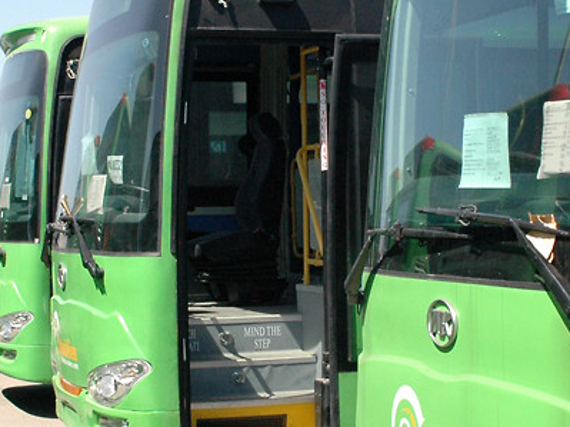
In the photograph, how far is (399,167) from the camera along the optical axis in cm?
436

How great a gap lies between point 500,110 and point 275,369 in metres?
3.86

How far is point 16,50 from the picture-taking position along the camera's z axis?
11.0 meters

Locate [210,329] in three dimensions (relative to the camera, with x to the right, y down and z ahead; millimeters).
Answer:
(-459, 716, 7657)

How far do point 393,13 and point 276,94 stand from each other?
5364mm

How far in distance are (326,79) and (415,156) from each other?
290 cm

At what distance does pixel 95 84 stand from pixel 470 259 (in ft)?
14.3

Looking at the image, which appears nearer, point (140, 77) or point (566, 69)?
point (566, 69)

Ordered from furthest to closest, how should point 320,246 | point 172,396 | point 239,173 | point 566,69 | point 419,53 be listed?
point 239,173 → point 320,246 → point 172,396 → point 419,53 → point 566,69

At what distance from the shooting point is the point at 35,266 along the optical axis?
1011 centimetres

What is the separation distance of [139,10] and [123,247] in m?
1.37

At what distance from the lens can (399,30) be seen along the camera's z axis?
14.8 feet

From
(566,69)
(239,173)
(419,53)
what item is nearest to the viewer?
(566,69)

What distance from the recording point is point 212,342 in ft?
25.2

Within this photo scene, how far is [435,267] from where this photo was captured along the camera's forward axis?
4046 mm

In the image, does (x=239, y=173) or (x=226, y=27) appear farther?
(x=239, y=173)

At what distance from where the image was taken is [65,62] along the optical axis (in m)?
10.3

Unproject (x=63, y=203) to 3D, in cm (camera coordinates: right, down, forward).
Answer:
(-143, -6, 801)

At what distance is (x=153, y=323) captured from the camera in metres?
6.74

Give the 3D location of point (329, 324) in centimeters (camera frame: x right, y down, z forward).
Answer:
(24, 59, 657)

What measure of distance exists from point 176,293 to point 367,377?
2.39 meters

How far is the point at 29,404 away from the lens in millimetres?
11464

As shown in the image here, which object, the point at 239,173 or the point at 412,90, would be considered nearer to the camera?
the point at 412,90
